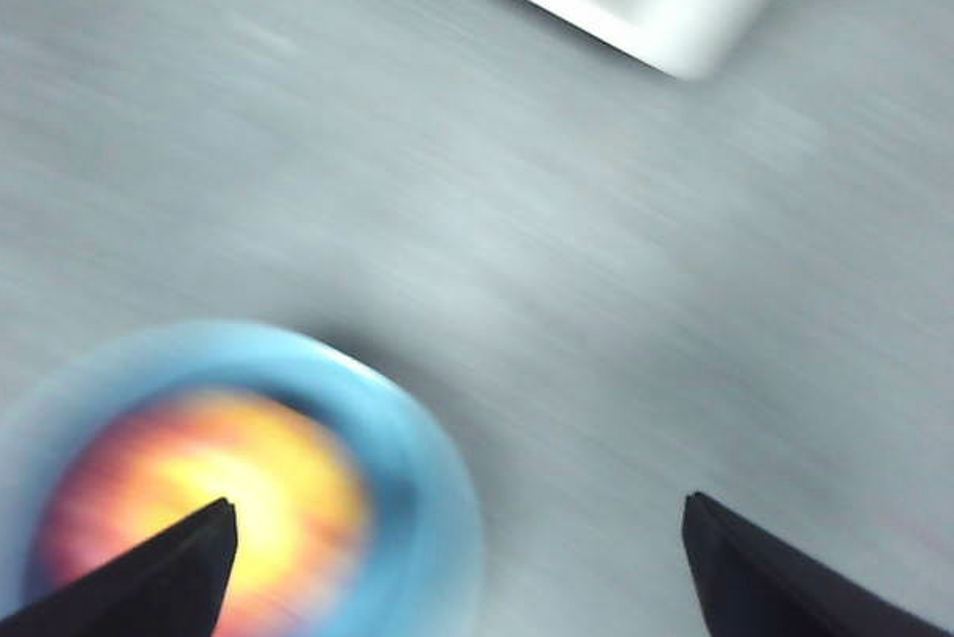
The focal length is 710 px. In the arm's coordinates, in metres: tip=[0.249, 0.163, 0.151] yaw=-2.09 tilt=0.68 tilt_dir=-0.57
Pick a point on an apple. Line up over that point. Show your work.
Apple: pixel (272, 516)
Going straight down, the gripper lands at: (448, 540)
Gap right in the picture ~ -0.046 m
Gap up in the picture ~ 0.005 m
Picture right, in the arm's axes = (cos(yaw), sin(yaw)) = (cos(-2.09), sin(-2.09)) = (-0.496, -0.868)
Picture up, in the arm's axes = (-sin(yaw), cos(yaw)) = (0.868, -0.496)
Move = gap right * picture right + gap up * picture up = -0.046 * (-0.496, -0.868) + 0.005 * (0.868, -0.496) = (0.027, 0.037) m
Target = tip + move = (0.249, 0.163) + (0.027, 0.037) = (0.276, 0.200) m
Distance to move = sqrt(0.027**2 + 0.037**2) = 0.046 m
Lined up already (within 0.02 m)? 0.046 >= 0.02, so no
